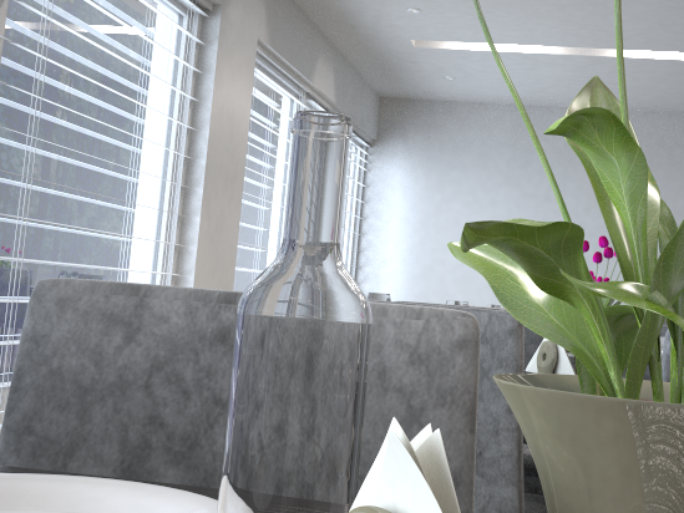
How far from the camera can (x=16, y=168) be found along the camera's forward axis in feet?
13.0

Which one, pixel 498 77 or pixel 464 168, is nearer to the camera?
pixel 498 77

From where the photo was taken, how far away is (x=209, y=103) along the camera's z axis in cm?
536

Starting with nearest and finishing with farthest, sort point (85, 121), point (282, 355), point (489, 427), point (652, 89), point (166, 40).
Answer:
point (282, 355) → point (489, 427) → point (85, 121) → point (166, 40) → point (652, 89)

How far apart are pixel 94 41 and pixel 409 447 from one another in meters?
4.09

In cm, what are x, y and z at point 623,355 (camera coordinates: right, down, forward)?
(8, 3, 32)

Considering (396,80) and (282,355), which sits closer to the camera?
(282,355)

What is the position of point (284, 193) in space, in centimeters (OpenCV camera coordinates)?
(-38, -42, 738)

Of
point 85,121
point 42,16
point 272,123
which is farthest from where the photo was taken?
point 272,123

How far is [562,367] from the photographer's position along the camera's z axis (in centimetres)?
200

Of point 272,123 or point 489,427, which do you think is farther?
point 272,123

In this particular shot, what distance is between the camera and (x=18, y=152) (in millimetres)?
3953

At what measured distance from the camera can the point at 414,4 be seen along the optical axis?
642cm

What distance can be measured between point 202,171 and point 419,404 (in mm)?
4566

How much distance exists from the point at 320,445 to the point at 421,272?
904 cm

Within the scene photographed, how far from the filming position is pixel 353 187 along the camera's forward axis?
9528 mm

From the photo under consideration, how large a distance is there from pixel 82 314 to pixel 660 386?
2.30 feet

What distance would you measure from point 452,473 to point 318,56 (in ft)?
21.7

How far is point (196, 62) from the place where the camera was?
5357 millimetres

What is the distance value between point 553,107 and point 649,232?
921 cm

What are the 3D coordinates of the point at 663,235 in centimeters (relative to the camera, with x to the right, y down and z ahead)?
(9, -1, 30)

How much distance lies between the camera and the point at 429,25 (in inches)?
271

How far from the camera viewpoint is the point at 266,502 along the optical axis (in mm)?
401
